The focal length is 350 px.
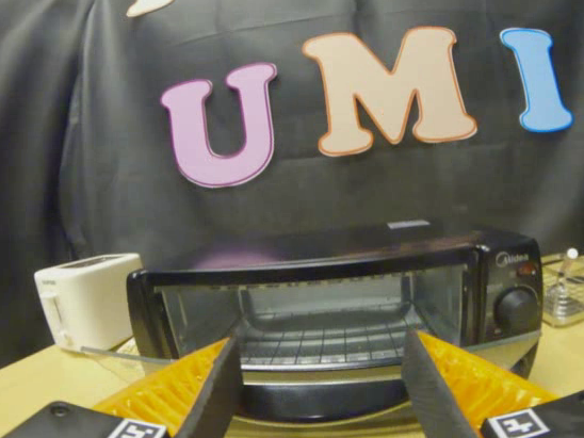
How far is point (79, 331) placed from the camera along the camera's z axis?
46.5 centimetres

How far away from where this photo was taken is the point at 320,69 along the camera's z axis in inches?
27.65

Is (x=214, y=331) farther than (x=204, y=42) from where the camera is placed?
No

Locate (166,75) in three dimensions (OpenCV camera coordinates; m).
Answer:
(-0.331, -0.417, 0.787)

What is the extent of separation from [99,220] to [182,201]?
27.4 centimetres

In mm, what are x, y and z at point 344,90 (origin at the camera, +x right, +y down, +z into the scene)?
(109, -316, 693)

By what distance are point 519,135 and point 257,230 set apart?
643 millimetres

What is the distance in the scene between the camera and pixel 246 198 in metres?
0.771

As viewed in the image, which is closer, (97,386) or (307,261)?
(307,261)

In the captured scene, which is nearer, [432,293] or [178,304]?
[178,304]

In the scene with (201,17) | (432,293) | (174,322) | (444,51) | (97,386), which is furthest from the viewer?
(201,17)

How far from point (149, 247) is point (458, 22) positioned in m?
0.986

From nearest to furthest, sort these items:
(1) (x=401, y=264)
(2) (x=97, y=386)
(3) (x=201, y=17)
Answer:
(1) (x=401, y=264) < (2) (x=97, y=386) < (3) (x=201, y=17)

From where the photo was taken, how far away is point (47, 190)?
2.625 feet

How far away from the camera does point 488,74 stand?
0.631m

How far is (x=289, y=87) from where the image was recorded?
2.368 feet

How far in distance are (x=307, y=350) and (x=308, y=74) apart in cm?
63.1

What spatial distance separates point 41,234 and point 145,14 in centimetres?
77.5

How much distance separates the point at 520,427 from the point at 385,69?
2.505 ft

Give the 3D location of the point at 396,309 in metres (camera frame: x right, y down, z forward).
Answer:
(0.144, 0.146, 0.456)

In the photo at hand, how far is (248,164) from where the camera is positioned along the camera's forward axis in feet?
2.502

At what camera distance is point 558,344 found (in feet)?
1.098

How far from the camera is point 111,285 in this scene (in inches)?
21.50
